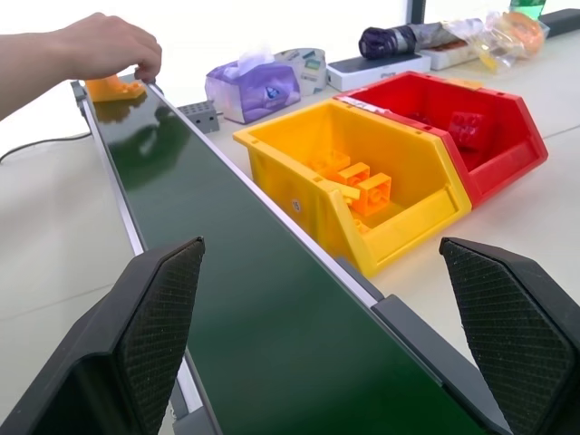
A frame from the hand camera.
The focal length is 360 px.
| dist the block near <112, 89> to pixel <196, 278> (centimetres) | 47.0 |
| pixel <378, 229> depth estimate (centimetres) | 25.2 |
| more remote of pixel <292, 236> and the block near <112, 89> | block near <112, 89> |
| pixel <389, 60> camera depth (centimetres) | 64.2 |
